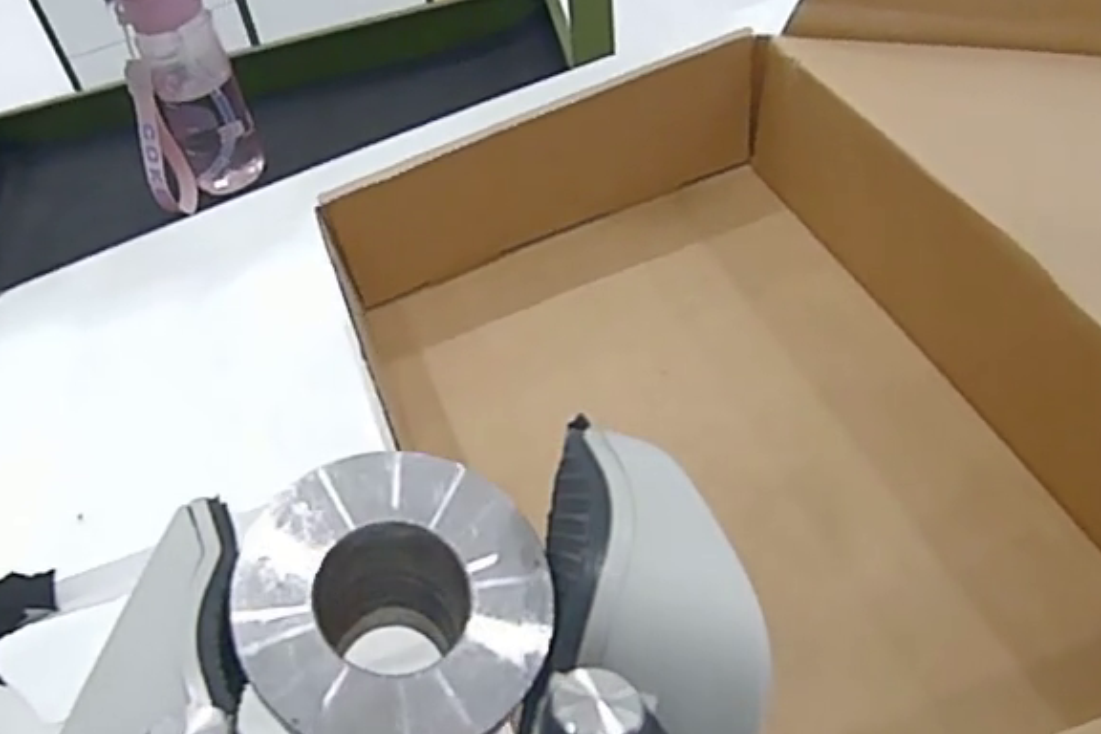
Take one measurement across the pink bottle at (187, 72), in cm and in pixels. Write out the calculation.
Actual size ≈ 9.6 cm
Endpoints: (129, 93), (230, 57)
Size in pixels = √((230 − 129)² + (93 − 57)²) = 107 px
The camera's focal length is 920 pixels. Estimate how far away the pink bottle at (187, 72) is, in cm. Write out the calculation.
Distance = focal length × actual size ÷ size in pixels = 920 × 9.6 ÷ 107 = 82.5 cm
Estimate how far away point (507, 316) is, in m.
0.424
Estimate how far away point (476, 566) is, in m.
0.113
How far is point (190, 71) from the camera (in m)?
0.801
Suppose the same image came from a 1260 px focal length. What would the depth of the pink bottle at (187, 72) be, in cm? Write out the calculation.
Distance = focal length × actual size ÷ size in pixels = 1260 × 9.6 ÷ 107 = 113.0 cm
